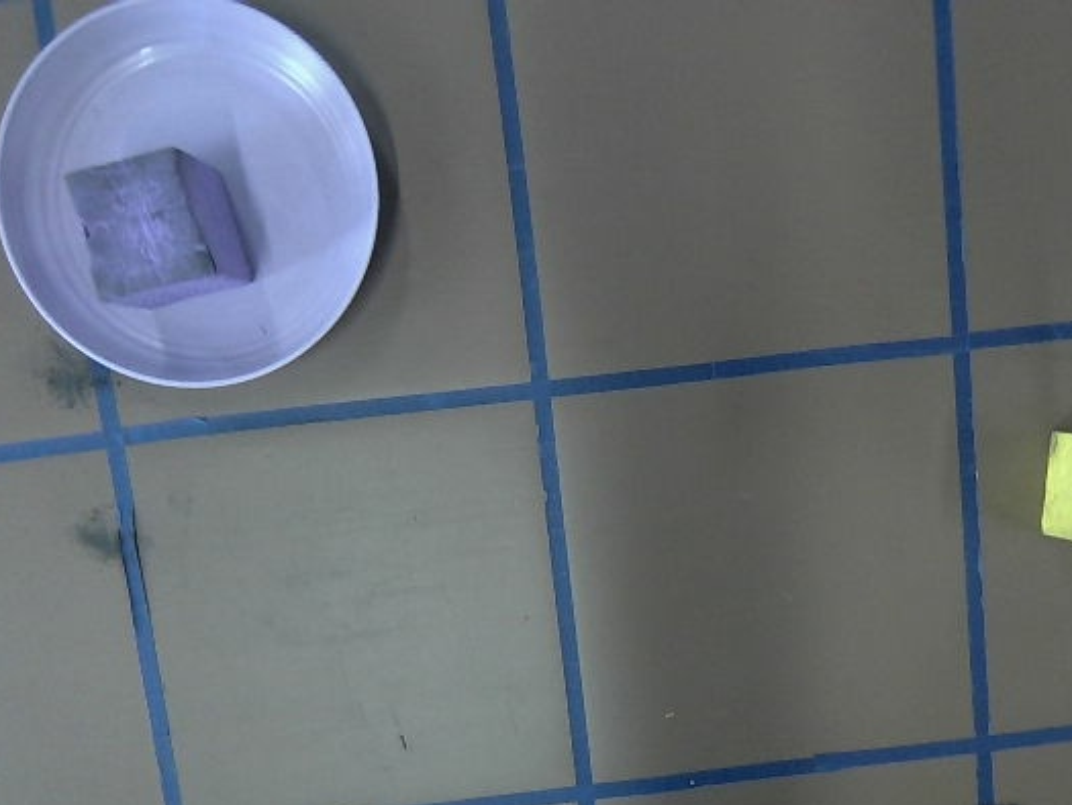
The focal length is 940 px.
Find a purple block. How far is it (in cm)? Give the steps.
Location: (158, 227)
Opposite edges: (88, 246), (229, 207)
Span in the image = sqrt((229 - 88)^2 + (246 - 207)^2) = 146 px
Actual span ≈ 7.4 cm
Depth = focal length * actual span / span in the image = 940 * 7.4 / 146 = 47.6 cm
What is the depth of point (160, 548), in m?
0.537
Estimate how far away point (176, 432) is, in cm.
53.0
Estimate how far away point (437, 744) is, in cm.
55.6
